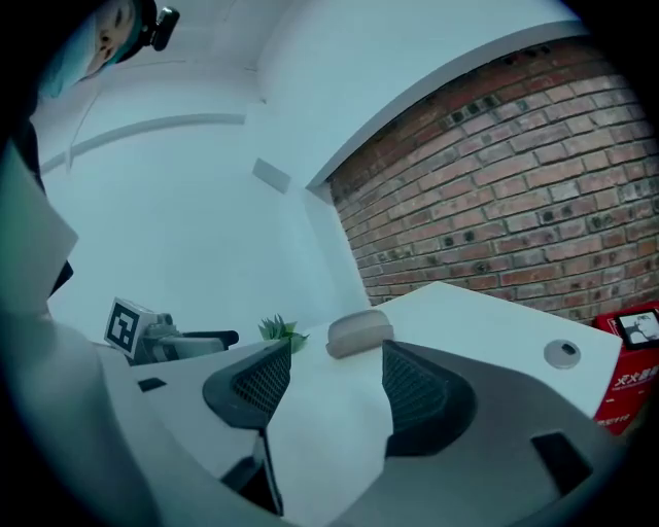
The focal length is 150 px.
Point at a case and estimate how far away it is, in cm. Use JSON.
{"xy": [359, 330], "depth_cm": 32.6}
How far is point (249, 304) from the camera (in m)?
0.698
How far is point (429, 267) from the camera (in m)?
0.584
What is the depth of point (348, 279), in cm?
86.9
